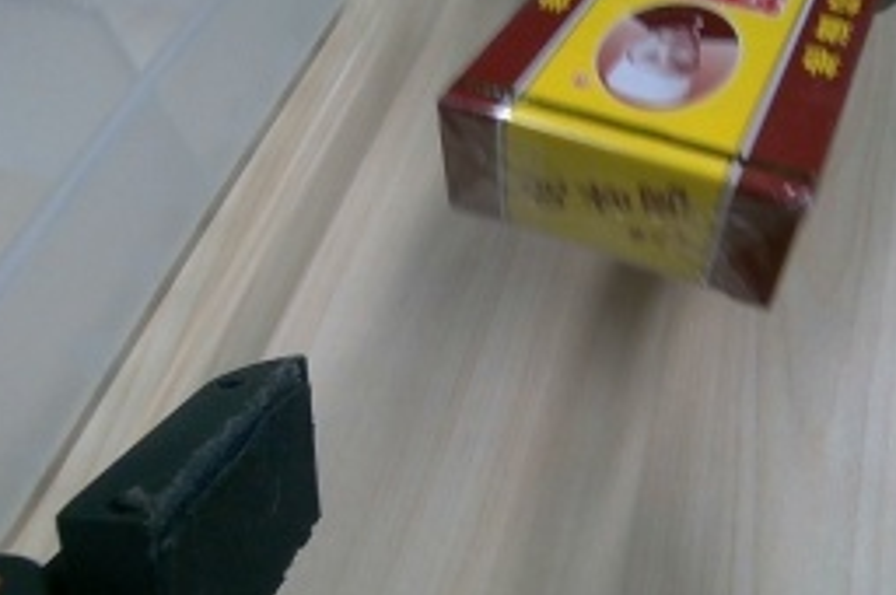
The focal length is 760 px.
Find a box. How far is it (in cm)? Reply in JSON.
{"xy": [638, 113], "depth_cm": 12.3}
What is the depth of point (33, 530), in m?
0.15
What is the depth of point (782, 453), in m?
0.17
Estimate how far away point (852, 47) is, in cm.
13.4
